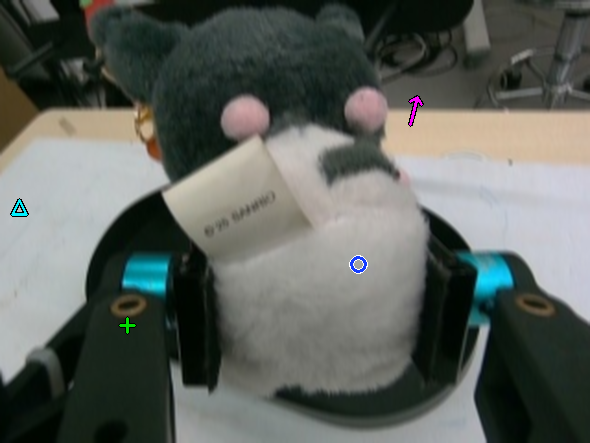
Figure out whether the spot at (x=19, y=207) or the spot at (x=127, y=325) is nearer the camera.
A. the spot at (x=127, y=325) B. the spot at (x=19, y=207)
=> A
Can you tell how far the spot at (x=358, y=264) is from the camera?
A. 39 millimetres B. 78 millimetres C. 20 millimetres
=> B
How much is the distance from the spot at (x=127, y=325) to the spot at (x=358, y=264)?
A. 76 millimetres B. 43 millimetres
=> B
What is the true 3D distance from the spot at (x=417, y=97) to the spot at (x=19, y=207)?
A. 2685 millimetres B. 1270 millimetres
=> B
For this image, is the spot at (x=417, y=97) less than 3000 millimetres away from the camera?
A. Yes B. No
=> A
